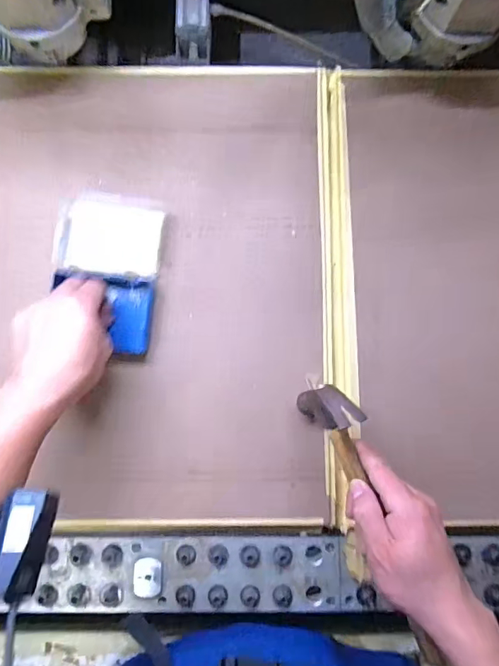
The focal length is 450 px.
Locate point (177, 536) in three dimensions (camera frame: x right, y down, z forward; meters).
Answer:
(-0.078, 0.220, 0.489)

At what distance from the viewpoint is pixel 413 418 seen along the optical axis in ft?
1.721

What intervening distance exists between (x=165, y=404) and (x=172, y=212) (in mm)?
213

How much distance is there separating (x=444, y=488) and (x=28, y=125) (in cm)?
62.3

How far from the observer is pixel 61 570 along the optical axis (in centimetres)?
48.8

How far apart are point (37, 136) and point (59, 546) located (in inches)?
17.87

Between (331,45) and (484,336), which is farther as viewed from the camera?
(331,45)

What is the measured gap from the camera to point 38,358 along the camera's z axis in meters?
0.389

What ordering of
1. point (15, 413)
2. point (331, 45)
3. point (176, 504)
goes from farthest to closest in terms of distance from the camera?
point (331, 45)
point (176, 504)
point (15, 413)

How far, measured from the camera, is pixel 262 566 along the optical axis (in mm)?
490

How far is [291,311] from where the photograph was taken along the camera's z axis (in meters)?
0.504

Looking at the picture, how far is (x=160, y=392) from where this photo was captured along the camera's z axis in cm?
48.5

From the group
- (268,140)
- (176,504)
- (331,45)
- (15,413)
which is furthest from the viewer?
(331,45)

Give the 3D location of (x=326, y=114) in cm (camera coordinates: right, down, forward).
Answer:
(9.0, -25.5, 52.7)

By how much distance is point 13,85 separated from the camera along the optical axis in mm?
528

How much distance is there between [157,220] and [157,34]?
41.2 cm

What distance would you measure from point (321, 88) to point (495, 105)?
194 millimetres

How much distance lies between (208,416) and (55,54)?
405 mm

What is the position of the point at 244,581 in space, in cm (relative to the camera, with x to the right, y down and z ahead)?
(-0.5, 26.8, 48.8)

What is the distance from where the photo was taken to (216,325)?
0.505 m

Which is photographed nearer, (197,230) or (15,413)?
(15,413)

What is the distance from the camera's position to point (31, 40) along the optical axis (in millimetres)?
432
